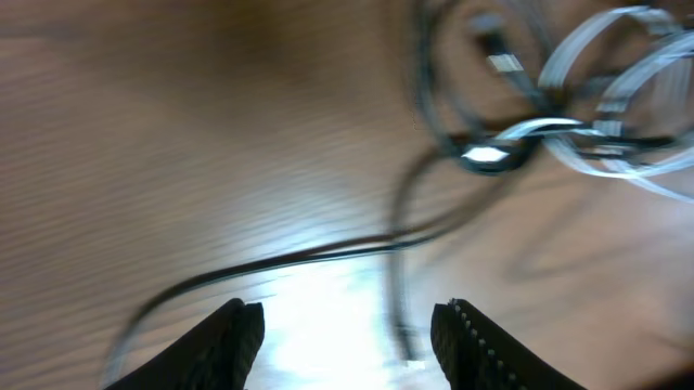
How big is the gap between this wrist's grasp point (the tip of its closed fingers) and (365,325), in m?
0.15

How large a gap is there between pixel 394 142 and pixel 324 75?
5.8cm

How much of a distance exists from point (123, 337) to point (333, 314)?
0.13m

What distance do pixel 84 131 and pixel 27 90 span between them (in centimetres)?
3.2

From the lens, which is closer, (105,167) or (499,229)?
(105,167)

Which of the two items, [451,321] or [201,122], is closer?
[451,321]

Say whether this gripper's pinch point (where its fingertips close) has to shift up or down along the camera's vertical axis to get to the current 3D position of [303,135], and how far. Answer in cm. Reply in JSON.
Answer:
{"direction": "up", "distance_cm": 6.9}

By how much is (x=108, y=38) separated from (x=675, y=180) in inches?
15.24

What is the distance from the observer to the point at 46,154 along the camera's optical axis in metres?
0.19

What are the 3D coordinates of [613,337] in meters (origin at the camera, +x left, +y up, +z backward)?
(-0.212, -0.114, -0.280)

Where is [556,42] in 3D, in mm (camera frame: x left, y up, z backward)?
(-134, 99, -227)

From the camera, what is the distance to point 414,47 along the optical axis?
0.21 metres

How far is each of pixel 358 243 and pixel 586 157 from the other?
0.17 metres

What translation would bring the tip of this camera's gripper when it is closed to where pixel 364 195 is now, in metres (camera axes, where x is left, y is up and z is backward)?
(-0.011, 0.034, -0.127)

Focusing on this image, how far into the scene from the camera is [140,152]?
0.641 feet

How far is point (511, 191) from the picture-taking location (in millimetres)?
240

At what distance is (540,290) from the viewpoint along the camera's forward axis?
0.26 metres

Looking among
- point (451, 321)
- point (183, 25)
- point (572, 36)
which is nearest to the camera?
point (451, 321)

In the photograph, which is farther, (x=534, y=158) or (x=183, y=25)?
(x=534, y=158)

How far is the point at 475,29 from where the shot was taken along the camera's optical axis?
216 millimetres

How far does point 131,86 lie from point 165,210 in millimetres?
70

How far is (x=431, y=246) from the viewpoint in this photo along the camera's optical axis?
0.777ft

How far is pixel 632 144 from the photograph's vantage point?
0.822 ft

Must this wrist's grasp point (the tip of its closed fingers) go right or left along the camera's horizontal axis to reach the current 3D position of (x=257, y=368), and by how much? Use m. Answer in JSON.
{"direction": "left", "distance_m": 0.021}

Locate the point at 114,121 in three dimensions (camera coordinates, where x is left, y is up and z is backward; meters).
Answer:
(0.128, 0.040, -0.190)

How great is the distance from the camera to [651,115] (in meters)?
0.25

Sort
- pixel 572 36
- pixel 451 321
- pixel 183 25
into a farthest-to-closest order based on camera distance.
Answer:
pixel 572 36
pixel 183 25
pixel 451 321
